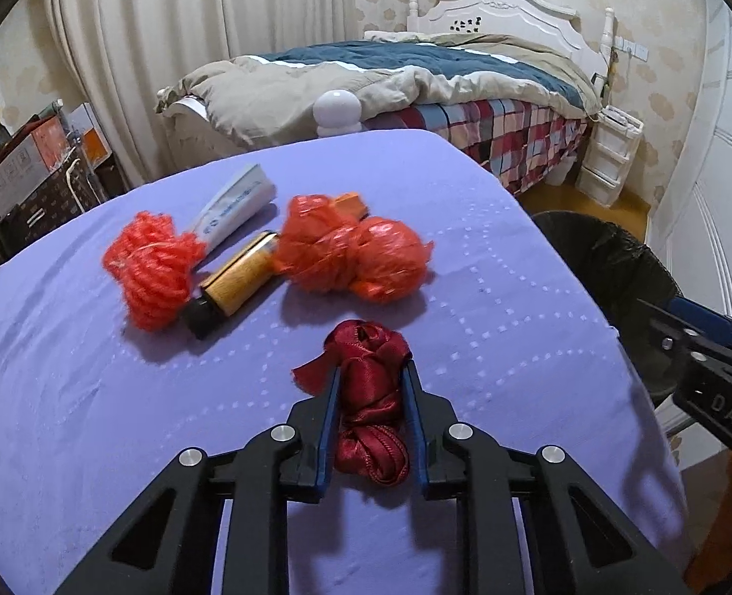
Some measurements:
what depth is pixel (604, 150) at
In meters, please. 1.157 meters, roughly.
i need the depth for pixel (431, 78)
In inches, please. About 16.7 inches.
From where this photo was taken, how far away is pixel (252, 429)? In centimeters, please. Close to 11.7 centimeters.
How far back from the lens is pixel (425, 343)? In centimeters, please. Pixel (425, 343) sits about 14.1 centimeters away.
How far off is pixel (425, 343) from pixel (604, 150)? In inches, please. The distance is about 72.1 inches.
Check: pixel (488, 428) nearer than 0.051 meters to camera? no
